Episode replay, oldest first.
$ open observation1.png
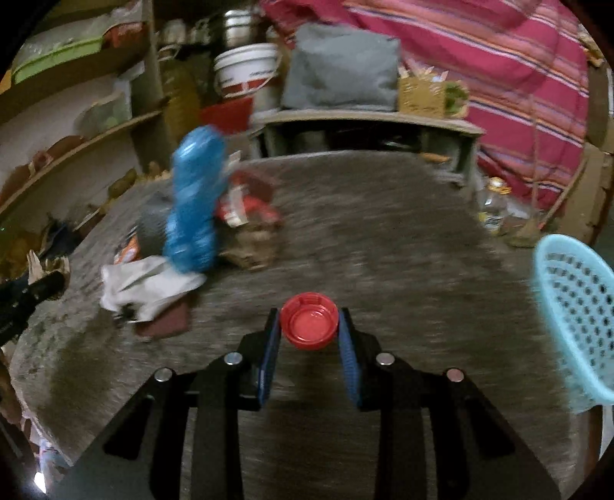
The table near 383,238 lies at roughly 23.0 centimeters from the camera.
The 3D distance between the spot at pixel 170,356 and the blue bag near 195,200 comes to 12.5 centimeters.
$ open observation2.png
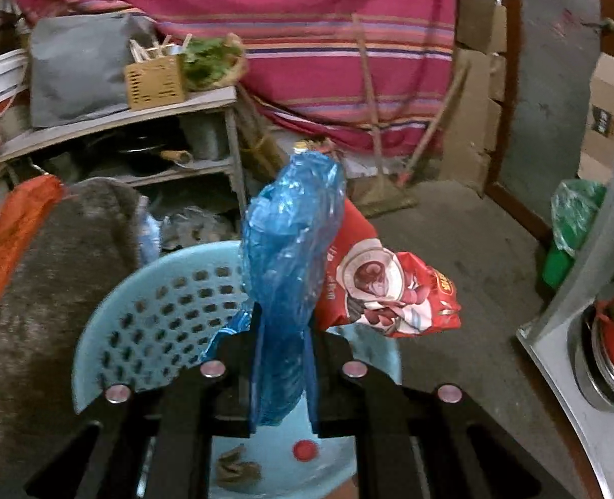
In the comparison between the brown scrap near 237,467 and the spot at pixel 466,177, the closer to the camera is the brown scrap near 237,467.
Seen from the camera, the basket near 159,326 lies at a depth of 29.0 centimeters.
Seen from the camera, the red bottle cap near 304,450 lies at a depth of 33.5 centimeters.
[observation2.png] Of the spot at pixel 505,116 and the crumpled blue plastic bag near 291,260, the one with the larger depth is the spot at pixel 505,116.
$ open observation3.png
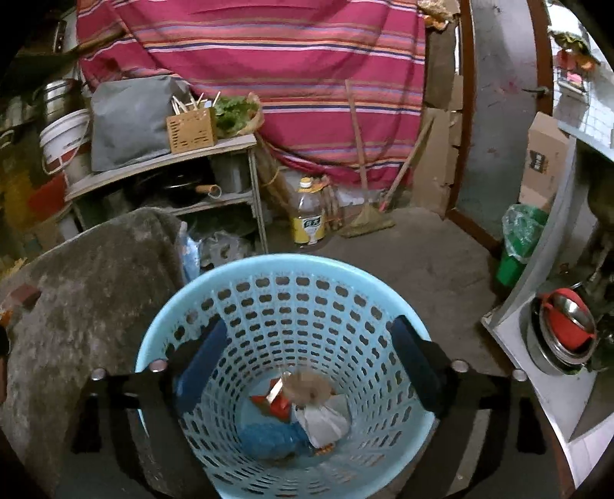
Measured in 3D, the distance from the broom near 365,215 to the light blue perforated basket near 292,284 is 103.8 centimeters.
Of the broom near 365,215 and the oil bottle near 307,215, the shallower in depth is the oil bottle.
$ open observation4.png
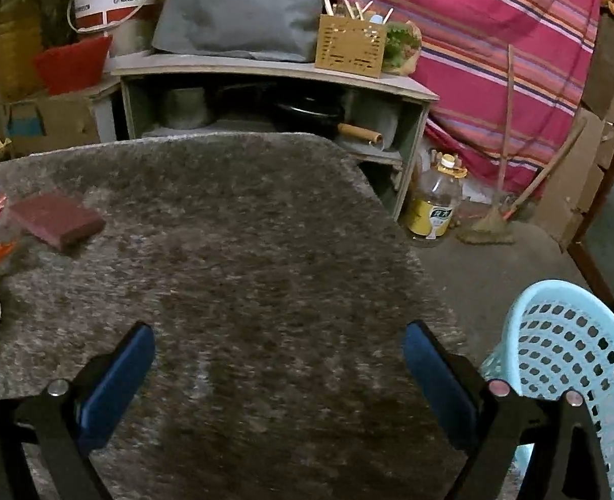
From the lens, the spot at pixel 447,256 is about 105.2 centimeters away.
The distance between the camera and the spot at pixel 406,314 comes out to 20.4 centimeters.
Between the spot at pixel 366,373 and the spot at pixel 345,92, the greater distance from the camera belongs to the spot at pixel 345,92.
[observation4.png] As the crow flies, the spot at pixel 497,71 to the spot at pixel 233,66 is 99.7 centimeters.
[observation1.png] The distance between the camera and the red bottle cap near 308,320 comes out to 11.3 centimeters.
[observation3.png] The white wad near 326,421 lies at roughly 26.2 centimeters from the camera.
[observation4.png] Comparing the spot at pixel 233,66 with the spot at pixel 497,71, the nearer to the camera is the spot at pixel 233,66.
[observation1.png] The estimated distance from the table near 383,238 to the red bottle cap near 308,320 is 14.7 centimeters.
